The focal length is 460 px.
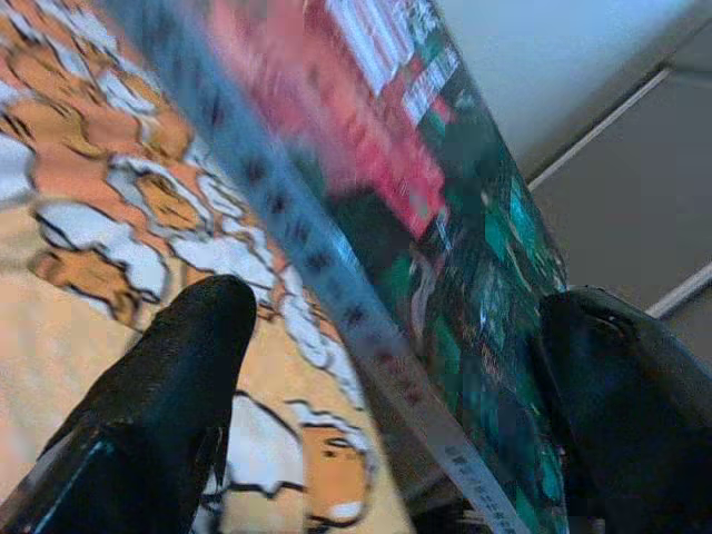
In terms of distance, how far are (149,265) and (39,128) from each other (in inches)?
8.19

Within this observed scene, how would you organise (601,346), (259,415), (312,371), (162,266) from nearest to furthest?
(601,346), (259,415), (162,266), (312,371)

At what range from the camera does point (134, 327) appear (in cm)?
38.9

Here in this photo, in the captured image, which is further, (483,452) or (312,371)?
(312,371)

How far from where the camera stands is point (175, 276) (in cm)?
49.6

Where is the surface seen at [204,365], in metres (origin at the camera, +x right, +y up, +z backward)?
(-0.025, -0.016, -0.072)

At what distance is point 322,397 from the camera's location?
1.835 ft

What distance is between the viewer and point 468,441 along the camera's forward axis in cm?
8.9

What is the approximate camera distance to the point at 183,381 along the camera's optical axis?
66 millimetres

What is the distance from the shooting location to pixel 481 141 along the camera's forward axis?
0.166m

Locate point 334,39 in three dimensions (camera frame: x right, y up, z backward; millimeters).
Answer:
(-5, 45, -88)

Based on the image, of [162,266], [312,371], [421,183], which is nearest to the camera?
[421,183]

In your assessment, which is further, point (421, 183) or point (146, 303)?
point (146, 303)

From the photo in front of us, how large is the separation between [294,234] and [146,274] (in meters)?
0.439

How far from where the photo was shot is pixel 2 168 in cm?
40.2

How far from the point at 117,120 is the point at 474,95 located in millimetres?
670

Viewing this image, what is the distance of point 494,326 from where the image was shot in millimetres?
119

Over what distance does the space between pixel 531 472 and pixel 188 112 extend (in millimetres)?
106

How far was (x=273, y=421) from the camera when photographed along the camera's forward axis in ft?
1.392

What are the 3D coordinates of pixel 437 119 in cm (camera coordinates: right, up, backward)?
(2.3, 4.4, -13.2)

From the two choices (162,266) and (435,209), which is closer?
(435,209)

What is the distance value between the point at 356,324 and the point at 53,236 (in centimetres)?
41.0

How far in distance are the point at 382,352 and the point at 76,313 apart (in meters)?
0.353
